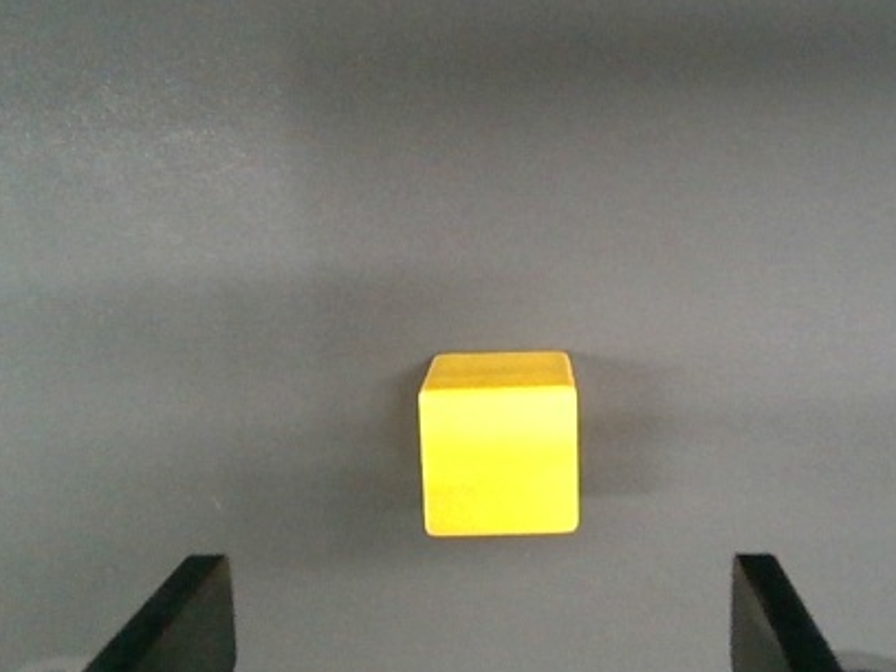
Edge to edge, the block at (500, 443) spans five centimetres.
